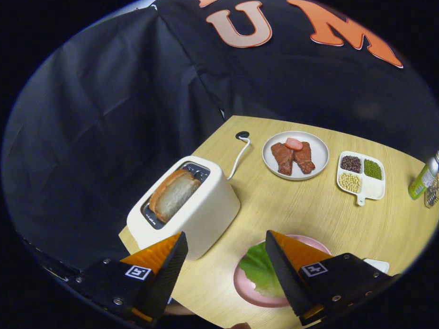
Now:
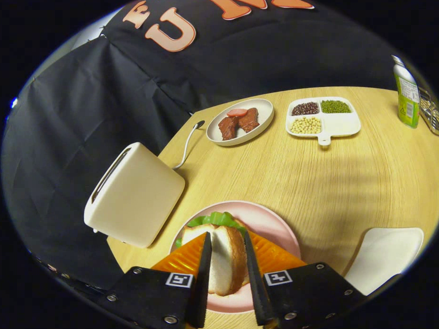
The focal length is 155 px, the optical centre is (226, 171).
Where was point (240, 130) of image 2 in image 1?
[295, 165]
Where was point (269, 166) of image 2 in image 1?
[319, 209]
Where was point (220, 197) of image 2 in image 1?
[276, 226]
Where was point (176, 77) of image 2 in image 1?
[220, 71]
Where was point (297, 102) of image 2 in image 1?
[346, 153]
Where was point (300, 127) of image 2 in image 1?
[346, 181]
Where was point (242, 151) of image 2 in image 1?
[297, 187]
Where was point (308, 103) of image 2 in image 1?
[354, 157]
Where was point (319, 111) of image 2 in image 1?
[361, 170]
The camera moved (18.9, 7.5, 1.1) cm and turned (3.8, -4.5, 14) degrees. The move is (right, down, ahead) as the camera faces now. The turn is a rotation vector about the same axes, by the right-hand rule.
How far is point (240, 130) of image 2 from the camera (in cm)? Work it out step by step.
In image 1: (295, 165)
Lens distortion: too large to triangulate
Depth by eye ~ 39.8 cm
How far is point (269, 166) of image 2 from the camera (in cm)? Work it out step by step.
In image 1: (319, 209)
Lens distortion: too large to triangulate
Depth by eye ~ 28.2 cm
